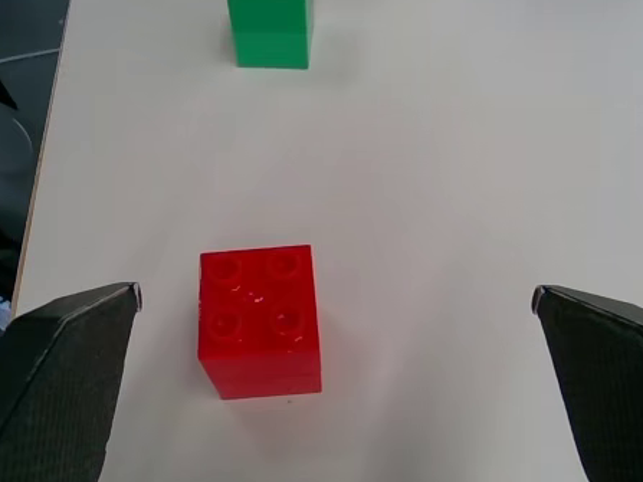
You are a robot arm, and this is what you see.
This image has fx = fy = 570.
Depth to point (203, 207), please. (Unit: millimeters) 205
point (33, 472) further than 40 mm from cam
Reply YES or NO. YES.
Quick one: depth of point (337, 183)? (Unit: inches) 8.3
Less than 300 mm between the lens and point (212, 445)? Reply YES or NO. YES.
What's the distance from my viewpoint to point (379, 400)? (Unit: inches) 6.5
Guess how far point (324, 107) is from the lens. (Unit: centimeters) 23.3
